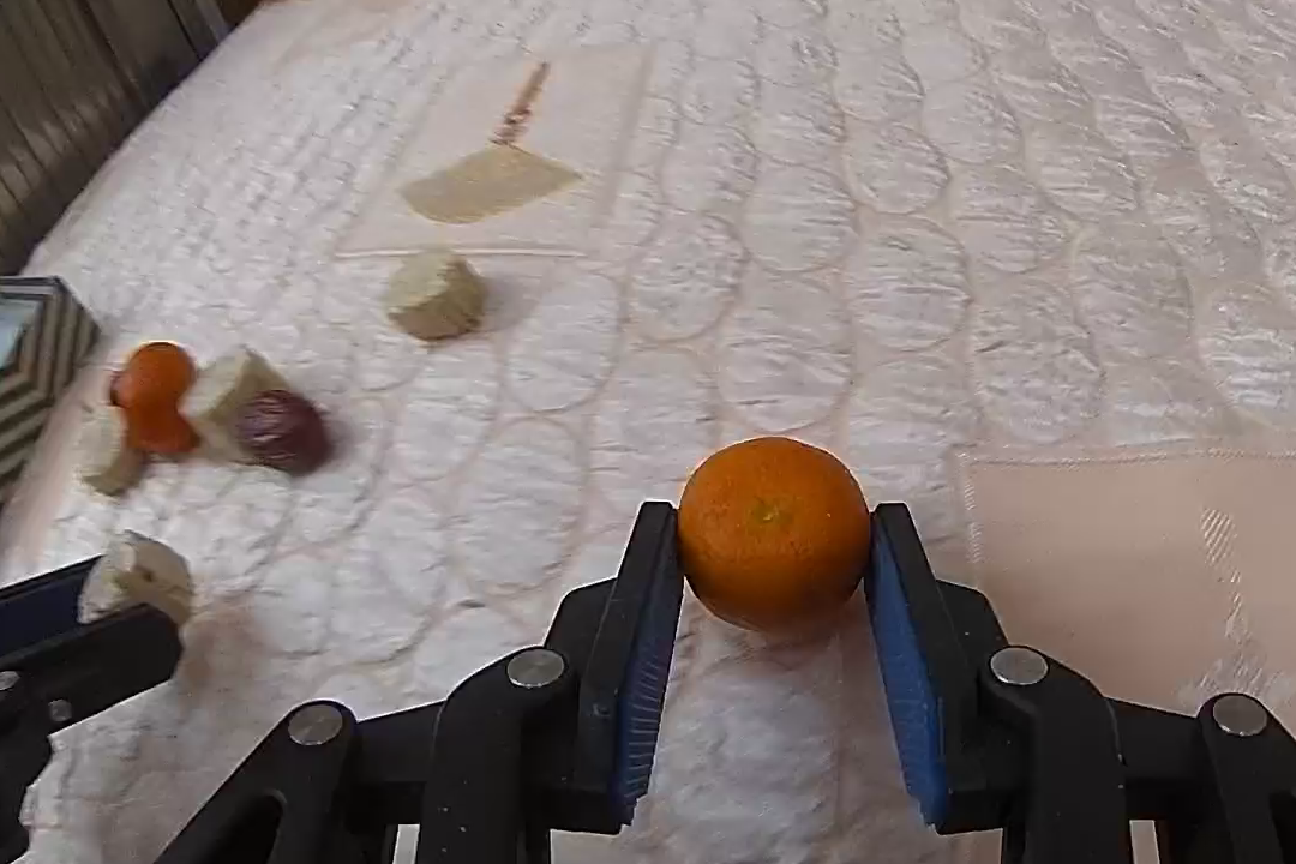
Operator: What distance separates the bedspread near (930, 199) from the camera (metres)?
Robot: around 0.197 m
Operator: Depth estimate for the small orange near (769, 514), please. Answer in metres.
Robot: around 0.109 m
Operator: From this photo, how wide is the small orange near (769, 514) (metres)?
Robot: around 0.030 m
